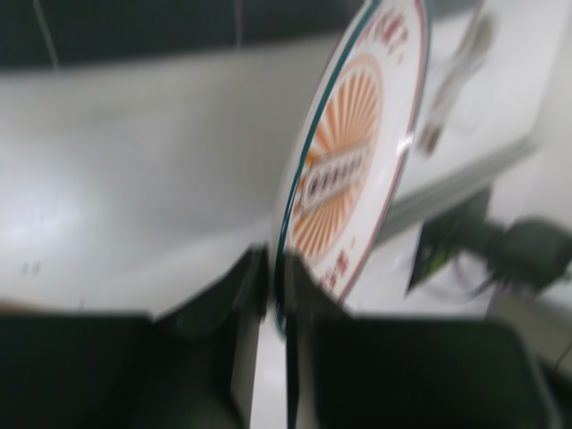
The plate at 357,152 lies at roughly 8.2 inches from the camera.
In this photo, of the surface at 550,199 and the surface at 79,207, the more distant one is the surface at 550,199.
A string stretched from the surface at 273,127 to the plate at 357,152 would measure 3.4 inches.
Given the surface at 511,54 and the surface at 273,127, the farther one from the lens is the surface at 511,54.
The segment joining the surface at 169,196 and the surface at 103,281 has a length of 2.8 inches.
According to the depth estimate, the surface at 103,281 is 9.1 inches from the camera.
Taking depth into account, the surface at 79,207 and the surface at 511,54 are 21.5 inches apart.
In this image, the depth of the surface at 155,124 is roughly 8.4 inches.
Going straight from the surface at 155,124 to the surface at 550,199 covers 29.5 inches.
